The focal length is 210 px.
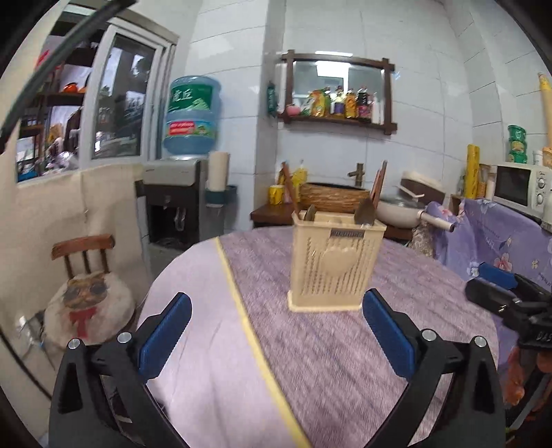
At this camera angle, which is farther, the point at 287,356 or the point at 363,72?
the point at 363,72

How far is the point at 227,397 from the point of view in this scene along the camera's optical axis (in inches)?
6.84

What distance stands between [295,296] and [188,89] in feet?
3.012

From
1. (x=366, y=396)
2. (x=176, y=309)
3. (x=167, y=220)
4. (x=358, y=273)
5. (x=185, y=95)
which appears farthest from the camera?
(x=167, y=220)

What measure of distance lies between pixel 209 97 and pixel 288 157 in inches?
26.74

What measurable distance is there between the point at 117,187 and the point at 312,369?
37.89 inches

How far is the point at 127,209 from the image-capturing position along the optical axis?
0.794m

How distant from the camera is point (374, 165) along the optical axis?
1.216 m

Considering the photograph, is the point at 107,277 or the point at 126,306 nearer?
the point at 126,306

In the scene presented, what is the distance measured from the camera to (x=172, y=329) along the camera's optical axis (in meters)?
0.081

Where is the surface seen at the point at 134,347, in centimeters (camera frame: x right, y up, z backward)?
(-5.5, -4.5, -5.9)

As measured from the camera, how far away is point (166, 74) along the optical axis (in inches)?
31.31

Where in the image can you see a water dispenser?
[186,193]

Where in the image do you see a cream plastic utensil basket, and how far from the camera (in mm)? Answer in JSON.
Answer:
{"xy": [334, 267], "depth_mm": 309}

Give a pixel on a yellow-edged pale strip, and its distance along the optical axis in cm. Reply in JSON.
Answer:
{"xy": [193, 275], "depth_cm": 41.4}

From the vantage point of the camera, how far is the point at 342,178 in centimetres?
128.9

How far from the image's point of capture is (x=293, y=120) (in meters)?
1.232

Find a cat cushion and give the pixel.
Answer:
[86,292]

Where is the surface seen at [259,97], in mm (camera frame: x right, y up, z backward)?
(-86, 664, -896)

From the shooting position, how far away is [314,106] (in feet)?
3.672

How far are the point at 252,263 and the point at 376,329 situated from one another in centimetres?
41.6
